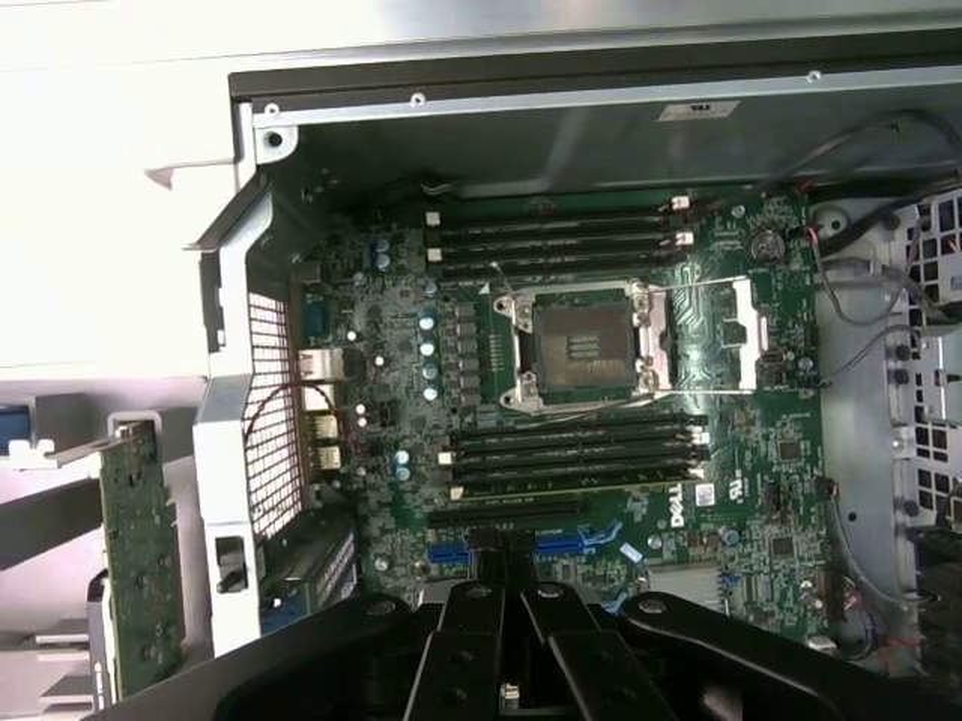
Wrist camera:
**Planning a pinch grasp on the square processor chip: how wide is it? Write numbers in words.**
Six centimetres

